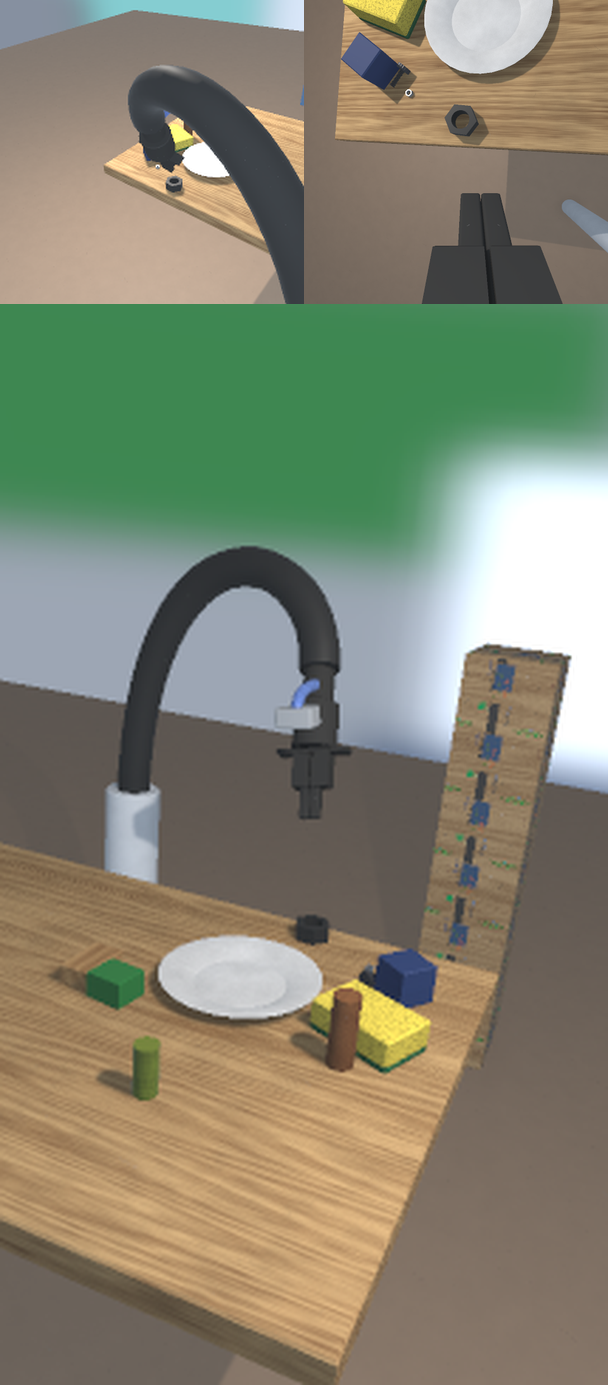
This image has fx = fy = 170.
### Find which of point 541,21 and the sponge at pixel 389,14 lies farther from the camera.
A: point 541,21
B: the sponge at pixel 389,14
B: the sponge at pixel 389,14

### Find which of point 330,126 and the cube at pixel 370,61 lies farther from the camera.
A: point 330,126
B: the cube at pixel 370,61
A: point 330,126

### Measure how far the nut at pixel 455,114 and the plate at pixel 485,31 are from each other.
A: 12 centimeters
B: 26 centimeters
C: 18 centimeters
A: 12 centimeters

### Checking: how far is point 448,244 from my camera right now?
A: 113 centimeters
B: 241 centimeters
A: 113 centimeters

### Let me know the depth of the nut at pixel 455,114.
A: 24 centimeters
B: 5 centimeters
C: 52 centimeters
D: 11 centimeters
A: 24 centimeters

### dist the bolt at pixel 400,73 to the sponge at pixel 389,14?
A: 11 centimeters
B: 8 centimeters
B: 8 centimeters

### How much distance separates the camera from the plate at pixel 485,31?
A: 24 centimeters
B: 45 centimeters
A: 24 centimeters

